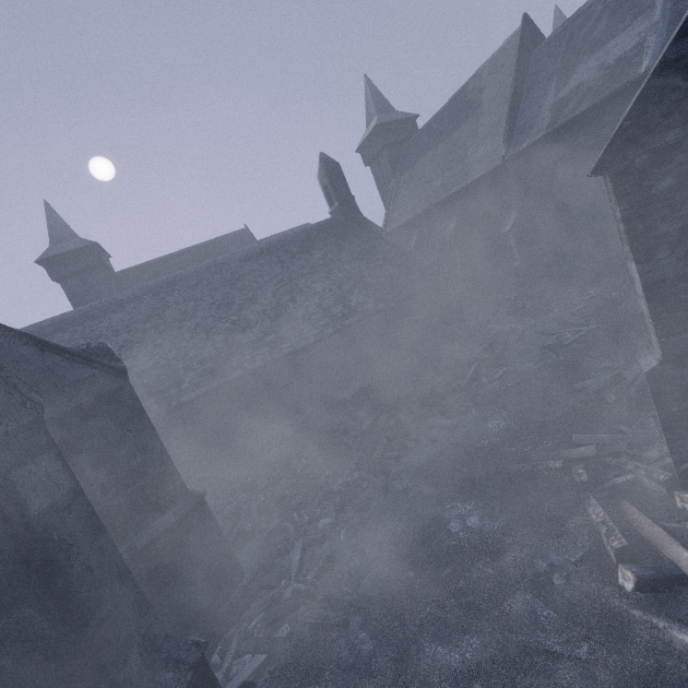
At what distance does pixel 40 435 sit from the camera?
2685 mm

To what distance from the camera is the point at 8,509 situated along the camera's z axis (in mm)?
2338

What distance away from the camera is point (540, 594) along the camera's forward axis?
444 cm

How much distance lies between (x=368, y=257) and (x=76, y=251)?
23733 mm

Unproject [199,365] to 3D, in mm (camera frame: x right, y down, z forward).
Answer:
(-6498, 951, 15780)

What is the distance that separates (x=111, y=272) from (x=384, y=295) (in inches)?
1061

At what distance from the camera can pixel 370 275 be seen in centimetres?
1942

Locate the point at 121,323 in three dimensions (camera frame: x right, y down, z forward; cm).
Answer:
(-1137, -104, 1799)

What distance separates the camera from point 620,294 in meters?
13.3

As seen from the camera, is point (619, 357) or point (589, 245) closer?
point (619, 357)

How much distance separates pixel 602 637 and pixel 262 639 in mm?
4597

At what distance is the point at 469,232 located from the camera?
21774mm

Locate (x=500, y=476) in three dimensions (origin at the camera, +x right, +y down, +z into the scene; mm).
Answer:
(2974, 2509, 6589)

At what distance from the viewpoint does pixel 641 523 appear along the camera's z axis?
177 inches

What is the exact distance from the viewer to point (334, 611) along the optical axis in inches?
213

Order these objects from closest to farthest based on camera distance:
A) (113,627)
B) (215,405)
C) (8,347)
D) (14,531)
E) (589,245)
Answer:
(14,531)
(113,627)
(8,347)
(215,405)
(589,245)

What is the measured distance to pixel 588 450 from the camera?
582 cm

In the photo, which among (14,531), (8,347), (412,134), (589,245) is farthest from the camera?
(412,134)

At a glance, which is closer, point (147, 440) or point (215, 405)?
point (147, 440)

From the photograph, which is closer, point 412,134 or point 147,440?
point 147,440

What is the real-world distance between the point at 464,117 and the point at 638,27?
985 cm

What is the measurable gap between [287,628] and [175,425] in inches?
434

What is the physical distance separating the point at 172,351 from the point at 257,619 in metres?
13.1
